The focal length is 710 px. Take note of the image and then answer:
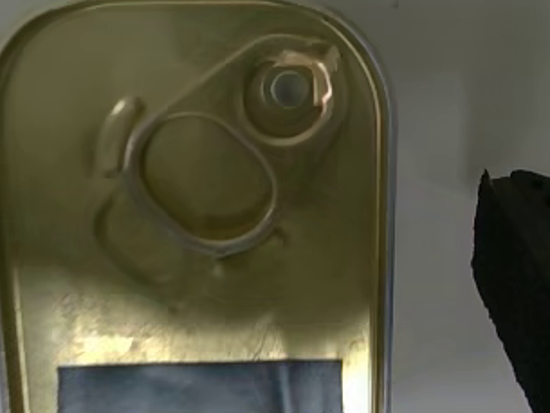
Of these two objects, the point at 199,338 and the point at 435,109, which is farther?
the point at 435,109

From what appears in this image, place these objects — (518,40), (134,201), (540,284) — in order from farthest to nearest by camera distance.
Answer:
(518,40) → (134,201) → (540,284)

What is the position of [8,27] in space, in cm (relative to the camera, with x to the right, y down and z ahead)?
(-5.4, -3.6, 14.2)

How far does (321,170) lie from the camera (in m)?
0.11

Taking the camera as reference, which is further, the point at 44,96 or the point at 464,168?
the point at 464,168

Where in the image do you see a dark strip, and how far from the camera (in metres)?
(197,394), 0.117 metres

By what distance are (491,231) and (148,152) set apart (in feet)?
0.18

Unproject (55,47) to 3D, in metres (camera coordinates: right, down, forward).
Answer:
(-0.033, -0.024, 0.106)

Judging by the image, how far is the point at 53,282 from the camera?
0.11 metres

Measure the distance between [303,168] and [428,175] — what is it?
4.7cm

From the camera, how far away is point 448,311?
15.8cm

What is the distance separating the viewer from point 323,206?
11.3 cm

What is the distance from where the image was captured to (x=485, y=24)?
0.14 metres

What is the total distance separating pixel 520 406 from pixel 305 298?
3.01 inches

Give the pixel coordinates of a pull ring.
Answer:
[213,183]

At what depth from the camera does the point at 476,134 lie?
147 millimetres

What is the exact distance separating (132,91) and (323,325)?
48 millimetres

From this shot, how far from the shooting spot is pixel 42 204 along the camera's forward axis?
0.360 ft

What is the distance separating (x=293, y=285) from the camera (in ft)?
0.38
